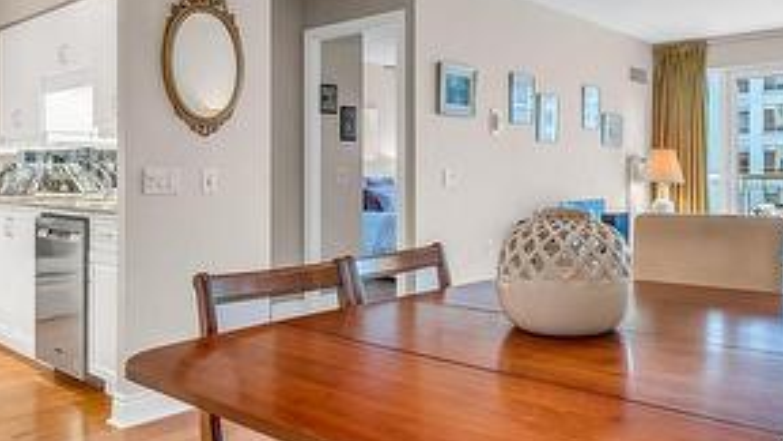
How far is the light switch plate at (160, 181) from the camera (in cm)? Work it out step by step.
Edge pixels: (140, 180), (181, 180)
True span ≈ 17.7 cm
Span in pixels = 181 − 140 = 41 px
Focal length ≈ 710 px
Depth = focal length × true span ÷ span in pixels = 710 × 17.7 ÷ 41 = 306.5 cm
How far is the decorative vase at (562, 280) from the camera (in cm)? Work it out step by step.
Edge pixels: (495, 272), (630, 272)
True span ≈ 26.6 cm
Span in pixels = 630 − 495 = 135 px
Depth = focal length × true span ÷ span in pixels = 710 × 26.6 ÷ 135 = 139.9 cm
